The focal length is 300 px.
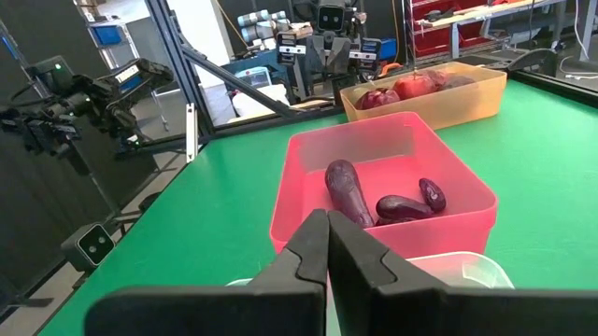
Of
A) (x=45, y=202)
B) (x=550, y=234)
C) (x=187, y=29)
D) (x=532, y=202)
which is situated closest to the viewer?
(x=550, y=234)

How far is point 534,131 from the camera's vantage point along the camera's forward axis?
442 mm

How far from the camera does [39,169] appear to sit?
2.043m

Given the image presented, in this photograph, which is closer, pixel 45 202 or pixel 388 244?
pixel 388 244

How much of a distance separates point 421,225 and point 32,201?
2.535 meters

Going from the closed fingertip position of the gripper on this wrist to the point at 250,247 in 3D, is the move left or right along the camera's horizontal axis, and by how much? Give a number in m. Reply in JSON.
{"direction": "left", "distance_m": 0.069}

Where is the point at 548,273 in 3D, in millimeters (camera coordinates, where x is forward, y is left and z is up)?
(241, -199, -83)

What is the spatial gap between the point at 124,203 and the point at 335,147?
9.134ft

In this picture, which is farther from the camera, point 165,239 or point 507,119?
point 507,119

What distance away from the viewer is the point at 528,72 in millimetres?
629

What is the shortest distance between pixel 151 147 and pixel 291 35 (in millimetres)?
514

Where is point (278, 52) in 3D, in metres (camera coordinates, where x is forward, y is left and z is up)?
(0.549, 0.039, 0.214)

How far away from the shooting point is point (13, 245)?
1.814m

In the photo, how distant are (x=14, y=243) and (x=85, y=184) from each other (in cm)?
63.2

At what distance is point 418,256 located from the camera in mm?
246

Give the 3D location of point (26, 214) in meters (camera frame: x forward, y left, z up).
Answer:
(1.914, 1.749, -0.281)

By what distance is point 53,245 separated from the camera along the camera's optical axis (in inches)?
80.08

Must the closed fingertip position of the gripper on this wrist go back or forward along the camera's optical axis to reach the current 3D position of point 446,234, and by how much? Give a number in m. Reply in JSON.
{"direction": "forward", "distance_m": 0.123}

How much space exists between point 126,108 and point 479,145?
31.59 inches

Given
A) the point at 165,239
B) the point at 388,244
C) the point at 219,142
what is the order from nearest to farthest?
the point at 388,244
the point at 165,239
the point at 219,142

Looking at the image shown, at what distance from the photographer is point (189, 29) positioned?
3.461m

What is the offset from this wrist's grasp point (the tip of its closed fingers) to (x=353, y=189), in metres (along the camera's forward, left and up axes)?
(0.244, -0.052, -0.004)

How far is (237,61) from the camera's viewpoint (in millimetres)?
2678

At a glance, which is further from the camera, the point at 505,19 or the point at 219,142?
the point at 505,19

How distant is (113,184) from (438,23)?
340.7 cm

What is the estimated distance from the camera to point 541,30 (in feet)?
10.179

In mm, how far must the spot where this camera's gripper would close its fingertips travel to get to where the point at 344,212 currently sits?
233
